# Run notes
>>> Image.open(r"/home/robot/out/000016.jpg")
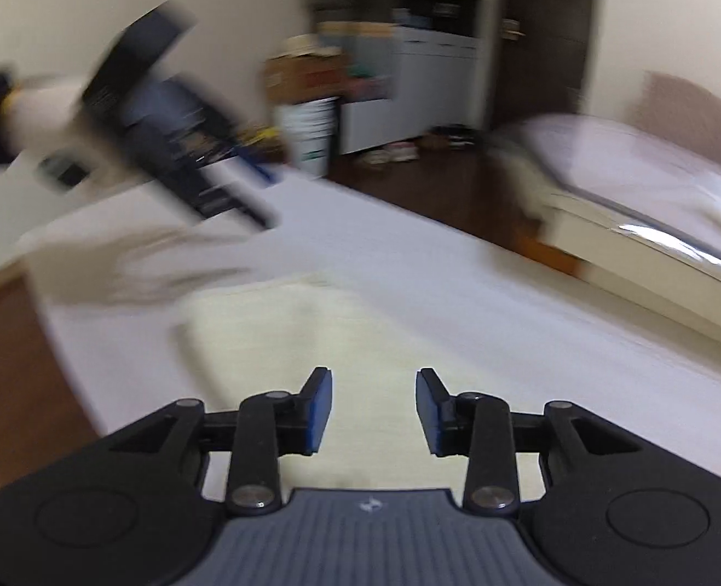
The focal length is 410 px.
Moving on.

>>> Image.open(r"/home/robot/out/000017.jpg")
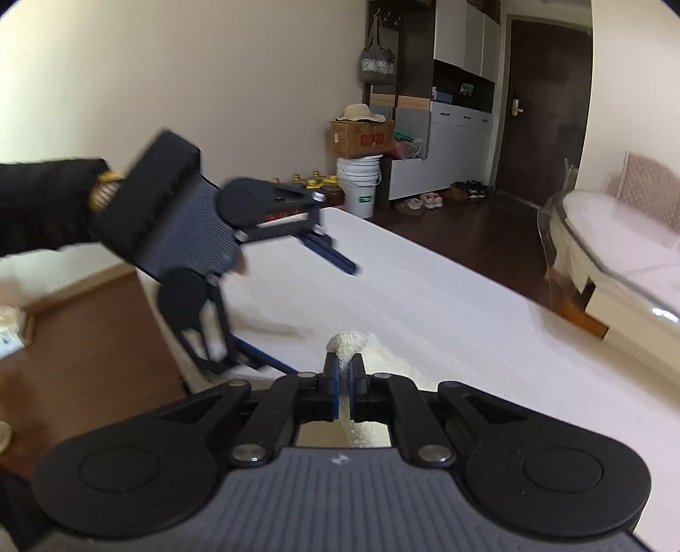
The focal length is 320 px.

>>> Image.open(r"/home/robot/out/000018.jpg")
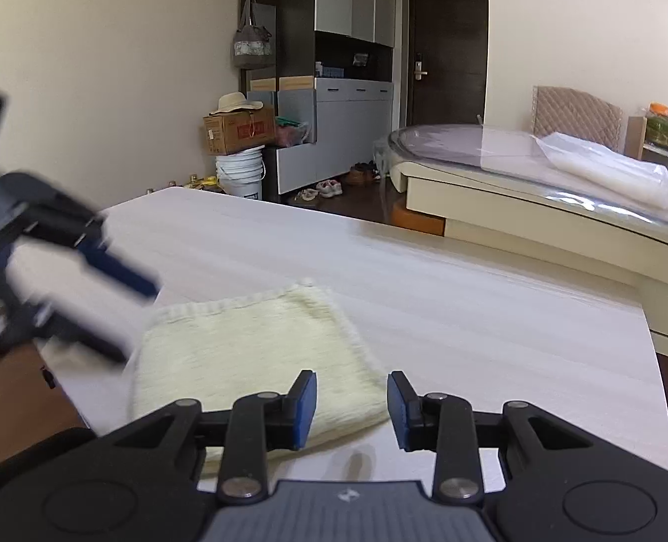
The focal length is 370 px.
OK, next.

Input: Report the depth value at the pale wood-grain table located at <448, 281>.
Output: 331 mm
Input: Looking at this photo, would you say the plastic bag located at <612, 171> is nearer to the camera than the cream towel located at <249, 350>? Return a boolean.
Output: False
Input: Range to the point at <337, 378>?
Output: 202 mm
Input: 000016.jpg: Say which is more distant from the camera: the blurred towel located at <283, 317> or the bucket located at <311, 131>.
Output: The bucket
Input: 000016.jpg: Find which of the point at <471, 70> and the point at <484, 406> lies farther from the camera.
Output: The point at <471, 70>
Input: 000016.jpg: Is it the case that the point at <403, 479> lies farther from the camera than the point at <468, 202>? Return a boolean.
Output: False
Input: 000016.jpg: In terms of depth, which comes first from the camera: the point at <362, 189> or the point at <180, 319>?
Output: The point at <180, 319>
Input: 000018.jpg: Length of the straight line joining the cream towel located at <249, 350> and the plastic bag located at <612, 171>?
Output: 408 mm
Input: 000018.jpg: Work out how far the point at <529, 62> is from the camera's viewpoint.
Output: 1317 mm
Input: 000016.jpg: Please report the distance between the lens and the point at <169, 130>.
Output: 262 mm
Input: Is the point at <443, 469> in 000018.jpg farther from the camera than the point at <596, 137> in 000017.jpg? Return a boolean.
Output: False
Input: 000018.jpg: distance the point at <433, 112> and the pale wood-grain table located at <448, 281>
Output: 3074 mm
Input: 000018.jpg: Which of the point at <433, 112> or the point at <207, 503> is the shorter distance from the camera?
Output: The point at <207, 503>
